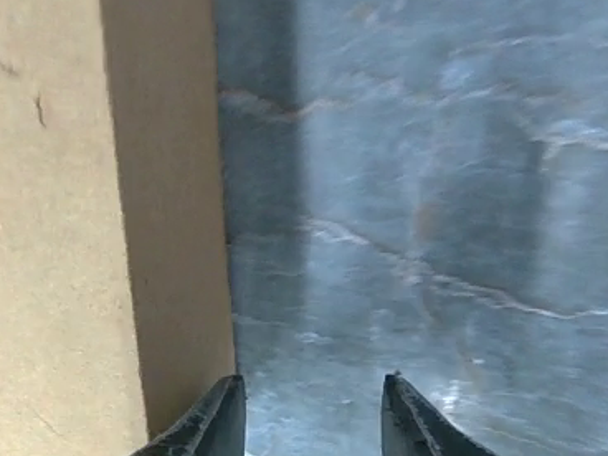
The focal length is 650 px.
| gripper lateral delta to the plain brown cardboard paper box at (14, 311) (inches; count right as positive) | -2.2 |
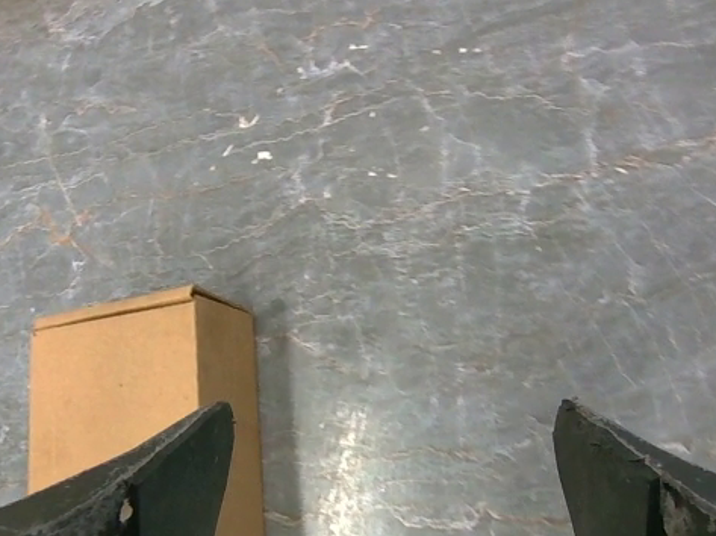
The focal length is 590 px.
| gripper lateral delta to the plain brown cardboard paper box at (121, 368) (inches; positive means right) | -4.7 |
